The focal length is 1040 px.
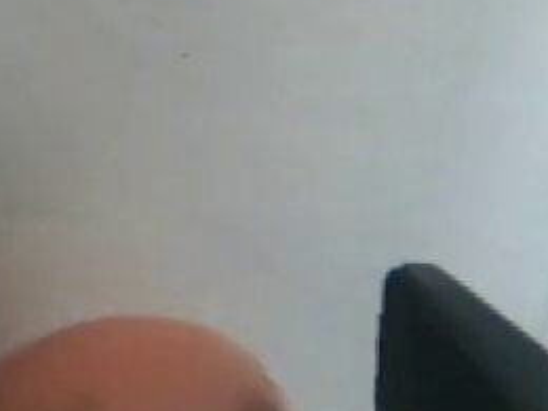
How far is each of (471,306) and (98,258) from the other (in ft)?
0.195

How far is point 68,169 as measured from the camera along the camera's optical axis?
0.145 m

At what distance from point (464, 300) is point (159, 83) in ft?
0.179

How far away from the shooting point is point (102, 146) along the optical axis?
14.5cm

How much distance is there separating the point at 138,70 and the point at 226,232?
0.091 feet

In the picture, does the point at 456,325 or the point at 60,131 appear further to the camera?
the point at 60,131

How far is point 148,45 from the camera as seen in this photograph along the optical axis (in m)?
0.143

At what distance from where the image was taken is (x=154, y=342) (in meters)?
0.112

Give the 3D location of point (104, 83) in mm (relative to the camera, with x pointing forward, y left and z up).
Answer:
(142, 23, 17)

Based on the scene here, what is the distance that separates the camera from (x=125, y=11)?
0.460 ft

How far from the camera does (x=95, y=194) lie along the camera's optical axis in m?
0.147

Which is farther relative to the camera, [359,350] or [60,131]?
[359,350]

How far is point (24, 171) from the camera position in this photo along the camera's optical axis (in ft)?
0.469

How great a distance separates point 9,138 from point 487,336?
7.0cm

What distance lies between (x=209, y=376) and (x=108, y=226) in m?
0.044

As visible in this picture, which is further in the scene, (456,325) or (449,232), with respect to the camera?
(449,232)

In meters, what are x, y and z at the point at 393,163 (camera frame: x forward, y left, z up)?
(0.159, -0.017, 0.006)

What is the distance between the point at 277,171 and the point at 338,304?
0.023m

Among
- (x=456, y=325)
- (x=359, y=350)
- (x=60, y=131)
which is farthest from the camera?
(x=359, y=350)

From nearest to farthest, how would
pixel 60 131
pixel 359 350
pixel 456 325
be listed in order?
pixel 456 325 → pixel 60 131 → pixel 359 350

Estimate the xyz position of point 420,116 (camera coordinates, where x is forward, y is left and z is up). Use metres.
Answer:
(0.158, -0.021, 0.013)

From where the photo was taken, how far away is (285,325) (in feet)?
0.531

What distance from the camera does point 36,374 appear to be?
0.108m
